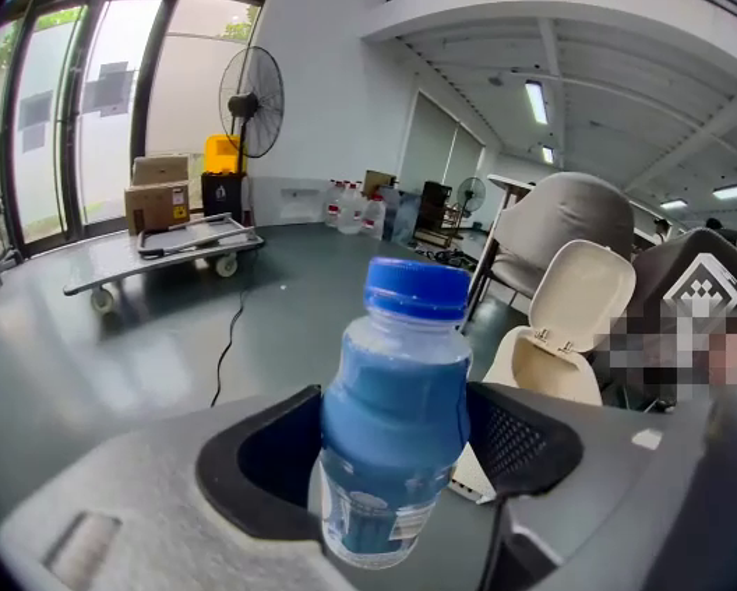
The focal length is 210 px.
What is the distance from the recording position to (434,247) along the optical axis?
3.407m

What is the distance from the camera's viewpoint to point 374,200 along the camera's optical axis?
228.8 cm

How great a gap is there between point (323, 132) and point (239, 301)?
7.156ft

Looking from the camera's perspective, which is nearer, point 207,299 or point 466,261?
point 207,299

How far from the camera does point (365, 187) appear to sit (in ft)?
9.415

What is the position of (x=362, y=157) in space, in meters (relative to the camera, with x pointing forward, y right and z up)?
(2.572, -0.126, 1.887)

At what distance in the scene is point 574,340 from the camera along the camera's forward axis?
34.1 centimetres

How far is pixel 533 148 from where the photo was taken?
3.860 m

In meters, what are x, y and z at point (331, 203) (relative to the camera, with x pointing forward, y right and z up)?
(2.295, -0.440, 1.048)

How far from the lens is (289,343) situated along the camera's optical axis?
0.835 meters

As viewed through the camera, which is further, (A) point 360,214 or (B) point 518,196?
(A) point 360,214

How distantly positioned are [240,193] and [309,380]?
5.850 ft

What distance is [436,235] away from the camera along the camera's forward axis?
3637 mm

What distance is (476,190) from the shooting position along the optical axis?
13.919 feet

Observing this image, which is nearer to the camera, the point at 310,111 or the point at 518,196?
the point at 518,196

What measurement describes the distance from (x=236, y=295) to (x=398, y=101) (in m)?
3.352

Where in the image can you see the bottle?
(397, 393)

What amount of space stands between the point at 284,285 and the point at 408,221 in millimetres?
2430
